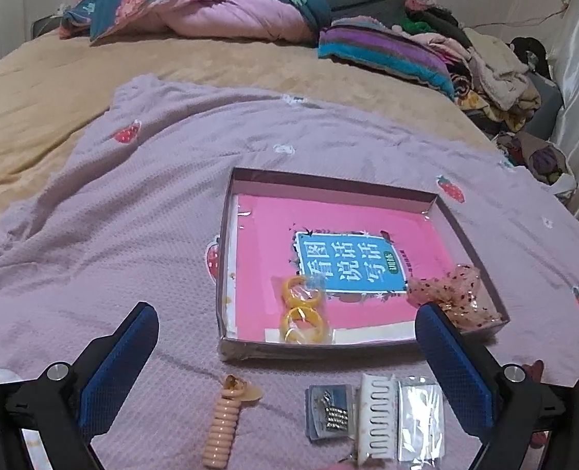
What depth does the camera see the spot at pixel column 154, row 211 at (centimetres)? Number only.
32.9
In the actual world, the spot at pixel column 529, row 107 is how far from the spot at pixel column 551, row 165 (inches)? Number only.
17.1
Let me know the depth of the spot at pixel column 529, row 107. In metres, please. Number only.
1.381
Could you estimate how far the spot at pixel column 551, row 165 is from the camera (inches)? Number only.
47.9
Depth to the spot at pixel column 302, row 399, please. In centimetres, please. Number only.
22.9
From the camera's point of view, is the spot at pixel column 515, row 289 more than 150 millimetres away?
Yes
